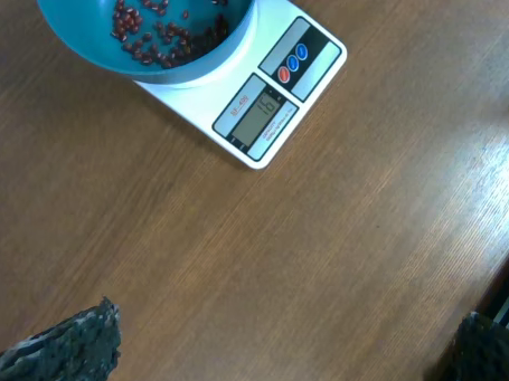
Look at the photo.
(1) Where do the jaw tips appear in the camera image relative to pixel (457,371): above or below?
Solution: In the camera image, the jaw tips are above pixel (457,371).
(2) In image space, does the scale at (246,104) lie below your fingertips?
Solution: No.
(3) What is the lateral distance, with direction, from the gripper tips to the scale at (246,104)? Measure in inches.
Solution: Close to 1.8in left.
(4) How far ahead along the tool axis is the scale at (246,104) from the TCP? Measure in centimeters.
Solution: 28.0cm in the pointing direction.
